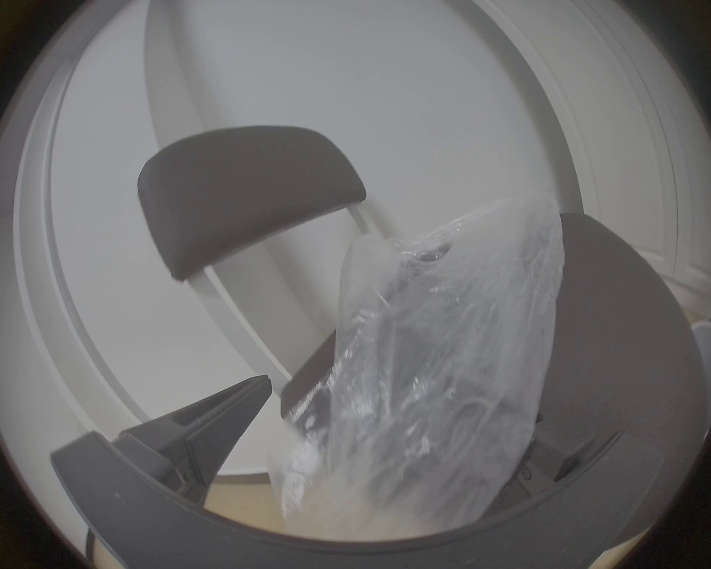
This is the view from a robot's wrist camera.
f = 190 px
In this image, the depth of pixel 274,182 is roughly 24 cm.
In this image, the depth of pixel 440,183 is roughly 53 cm.
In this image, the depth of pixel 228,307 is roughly 20 cm.
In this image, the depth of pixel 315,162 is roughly 31 cm.
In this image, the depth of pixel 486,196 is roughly 55 cm.
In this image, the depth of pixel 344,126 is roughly 45 cm.
